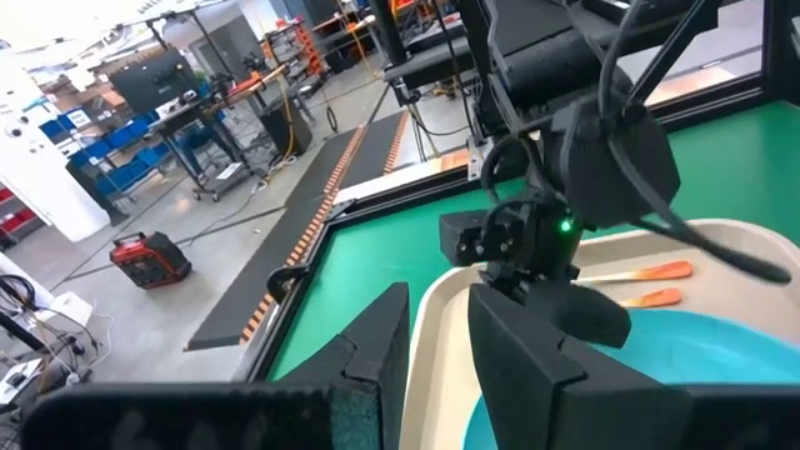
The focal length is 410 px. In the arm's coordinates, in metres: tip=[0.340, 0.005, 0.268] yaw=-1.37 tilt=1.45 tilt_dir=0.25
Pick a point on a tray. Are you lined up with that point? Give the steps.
Tray: pixel (726, 294)
Going straight down, the gripper lands: below the picture
Offset right in the picture: about 0.223 m
Offset up in the picture: about 0.231 m
Picture right, in the arm's axes = (cos(yaw), sin(yaw)) = (cos(-1.37), sin(-1.37)) = (0.199, -0.980)
Picture up, in the arm's axes = (-sin(yaw), cos(yaw)) = (0.980, 0.199)
Move = offset right * picture right + offset up * picture up = 0.223 * (0.199, -0.980) + 0.231 * (0.980, 0.199) = (0.271, -0.173) m
Goal = tip + move = (0.340, 0.005) + (0.271, -0.173) = (0.611, -0.168) m
Length of the move = sqrt(0.271^2 + (-0.173)^2) = 0.322 m
Lined up (within 0.02 m)? 0.322 >= 0.02, so no
